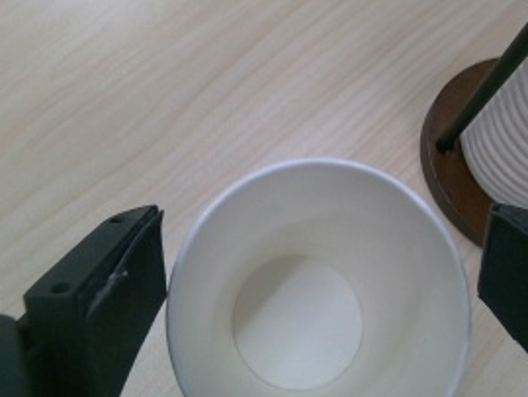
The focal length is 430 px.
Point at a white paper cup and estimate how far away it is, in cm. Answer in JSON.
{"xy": [317, 304], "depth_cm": 17.9}
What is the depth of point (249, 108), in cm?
20.8
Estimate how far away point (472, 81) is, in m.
0.21
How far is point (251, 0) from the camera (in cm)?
23.1
